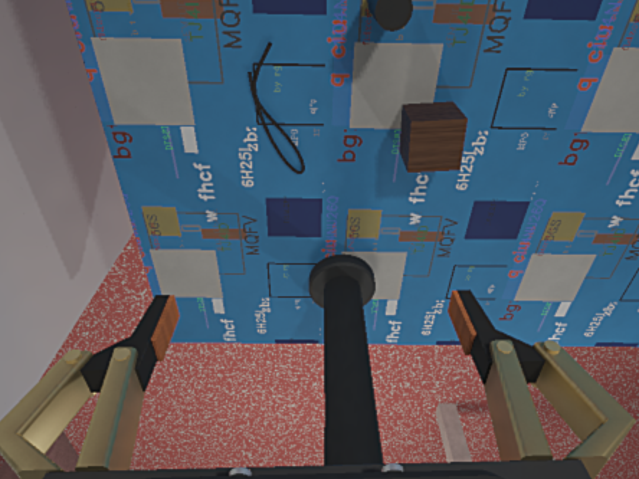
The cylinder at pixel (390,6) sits 0.33 meters from the camera.
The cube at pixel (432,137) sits 0.40 meters from the camera.
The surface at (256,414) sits 2.11 meters from the camera.
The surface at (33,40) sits 0.58 meters from the camera.
